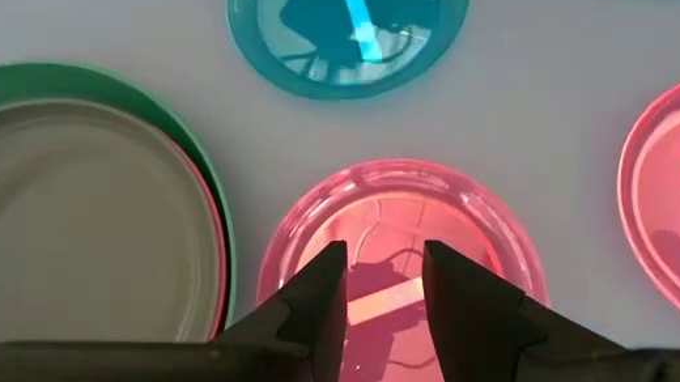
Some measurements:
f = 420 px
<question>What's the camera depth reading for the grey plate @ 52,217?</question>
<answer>9.0 in</answer>
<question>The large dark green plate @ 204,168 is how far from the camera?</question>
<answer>9.0 in</answer>
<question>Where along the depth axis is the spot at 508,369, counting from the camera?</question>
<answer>2.4 in</answer>
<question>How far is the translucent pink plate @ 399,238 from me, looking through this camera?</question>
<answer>9.0 in</answer>
